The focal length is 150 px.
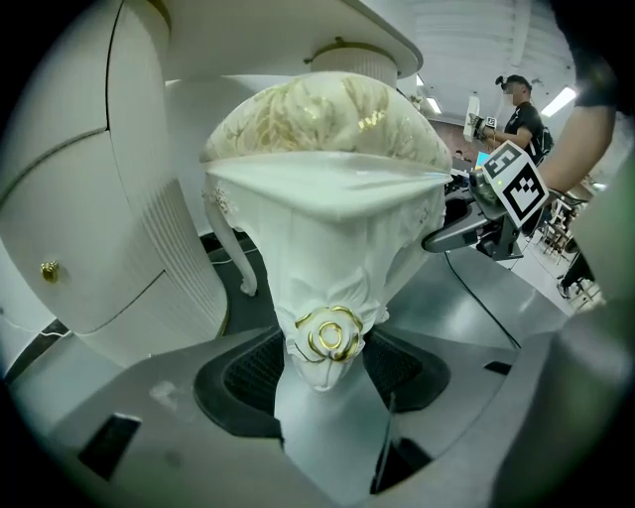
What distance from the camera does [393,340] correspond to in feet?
0.193

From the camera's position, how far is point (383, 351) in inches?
2.46

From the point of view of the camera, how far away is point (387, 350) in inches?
2.34

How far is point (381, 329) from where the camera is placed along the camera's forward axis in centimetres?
7.0

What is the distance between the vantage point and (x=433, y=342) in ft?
0.164

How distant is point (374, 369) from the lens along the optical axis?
72 millimetres

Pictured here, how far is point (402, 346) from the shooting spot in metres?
0.053

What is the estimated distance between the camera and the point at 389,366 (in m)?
0.059

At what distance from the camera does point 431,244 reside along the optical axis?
17.8cm
